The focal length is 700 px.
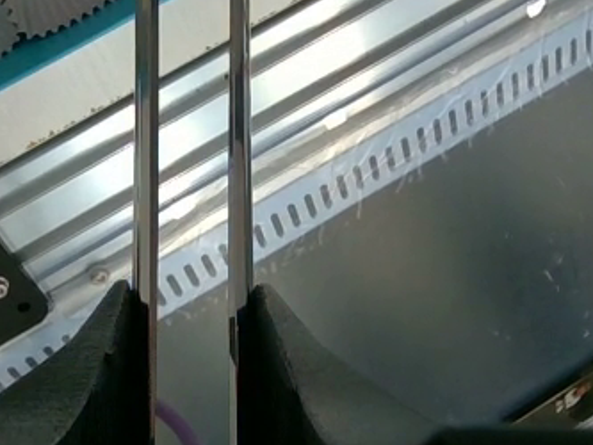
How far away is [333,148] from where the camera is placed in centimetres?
39.0

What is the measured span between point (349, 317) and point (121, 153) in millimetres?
207

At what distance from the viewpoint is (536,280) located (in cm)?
54.9

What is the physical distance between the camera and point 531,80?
1.430 ft

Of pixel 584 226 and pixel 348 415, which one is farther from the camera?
pixel 584 226

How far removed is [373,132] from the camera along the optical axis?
1.305 feet

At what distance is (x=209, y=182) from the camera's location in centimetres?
36.3

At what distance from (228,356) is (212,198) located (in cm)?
11.8

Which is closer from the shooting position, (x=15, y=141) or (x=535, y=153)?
(x=15, y=141)

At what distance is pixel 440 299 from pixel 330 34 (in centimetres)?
22.9

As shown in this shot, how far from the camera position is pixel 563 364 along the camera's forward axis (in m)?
0.636

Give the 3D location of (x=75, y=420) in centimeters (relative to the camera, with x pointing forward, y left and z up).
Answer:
(7.4, 2.4, -2.2)

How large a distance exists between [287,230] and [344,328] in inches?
4.03

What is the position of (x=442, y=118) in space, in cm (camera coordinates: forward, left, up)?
(41.7, -8.3, 6.1)

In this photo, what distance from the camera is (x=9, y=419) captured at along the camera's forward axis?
0.075m

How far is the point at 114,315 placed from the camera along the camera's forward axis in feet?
0.391

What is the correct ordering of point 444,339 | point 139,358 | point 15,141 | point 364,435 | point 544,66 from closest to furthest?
point 364,435 < point 139,358 < point 15,141 < point 544,66 < point 444,339

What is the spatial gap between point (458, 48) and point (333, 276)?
153 mm

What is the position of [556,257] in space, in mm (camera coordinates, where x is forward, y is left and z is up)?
(545, -190, -25)

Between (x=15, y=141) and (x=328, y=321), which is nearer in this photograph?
(x=15, y=141)

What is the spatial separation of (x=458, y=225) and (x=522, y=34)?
126 mm

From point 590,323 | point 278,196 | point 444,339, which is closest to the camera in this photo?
point 278,196

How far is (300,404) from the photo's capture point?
0.084 meters
